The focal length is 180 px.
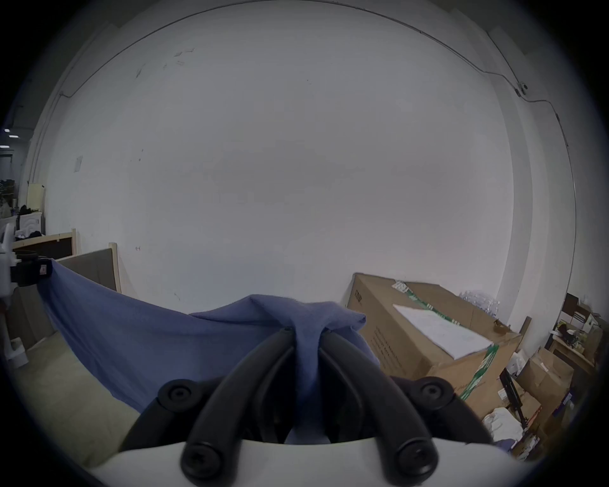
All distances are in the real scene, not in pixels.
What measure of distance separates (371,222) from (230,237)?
2.171ft

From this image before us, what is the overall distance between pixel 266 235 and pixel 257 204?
0.467ft

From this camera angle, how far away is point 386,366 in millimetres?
382

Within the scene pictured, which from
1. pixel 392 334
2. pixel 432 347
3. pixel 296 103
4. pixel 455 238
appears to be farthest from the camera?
pixel 455 238

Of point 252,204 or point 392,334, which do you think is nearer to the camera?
point 392,334

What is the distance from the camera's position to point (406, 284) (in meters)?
0.768

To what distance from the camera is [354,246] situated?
812 millimetres

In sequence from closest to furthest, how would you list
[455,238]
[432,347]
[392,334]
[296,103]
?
[432,347] < [392,334] < [296,103] < [455,238]

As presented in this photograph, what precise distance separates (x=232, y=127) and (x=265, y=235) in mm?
568

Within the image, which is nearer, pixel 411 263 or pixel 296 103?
pixel 296 103

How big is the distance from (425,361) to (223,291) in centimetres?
87.2

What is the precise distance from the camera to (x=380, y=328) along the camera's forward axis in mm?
482

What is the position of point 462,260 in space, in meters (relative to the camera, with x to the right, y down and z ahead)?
(0.977, 0.102, 0.825)

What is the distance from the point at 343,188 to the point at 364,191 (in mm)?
99

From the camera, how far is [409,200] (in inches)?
30.69

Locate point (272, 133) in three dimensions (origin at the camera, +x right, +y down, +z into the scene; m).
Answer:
(-0.148, -0.514, 0.734)

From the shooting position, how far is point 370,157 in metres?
0.751

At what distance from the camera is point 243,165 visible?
2.475ft

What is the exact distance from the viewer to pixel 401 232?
2.633 feet

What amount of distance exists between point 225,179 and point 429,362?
3.155 ft

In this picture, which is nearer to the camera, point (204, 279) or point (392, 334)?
point (392, 334)

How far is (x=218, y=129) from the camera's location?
723 mm

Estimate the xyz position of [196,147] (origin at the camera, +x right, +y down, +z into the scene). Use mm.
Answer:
(-549, -494, 733)
